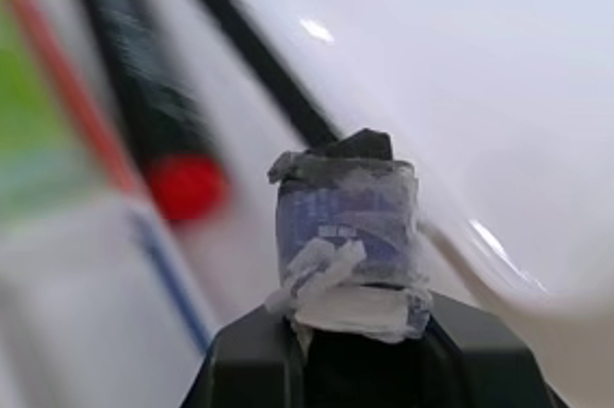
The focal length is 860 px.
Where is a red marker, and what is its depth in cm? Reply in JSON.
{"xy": [168, 139], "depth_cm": 18.3}
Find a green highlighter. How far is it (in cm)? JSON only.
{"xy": [14, 157], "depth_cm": 18.0}
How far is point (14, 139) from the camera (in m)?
0.182
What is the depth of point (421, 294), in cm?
8.7
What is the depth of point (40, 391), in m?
0.167
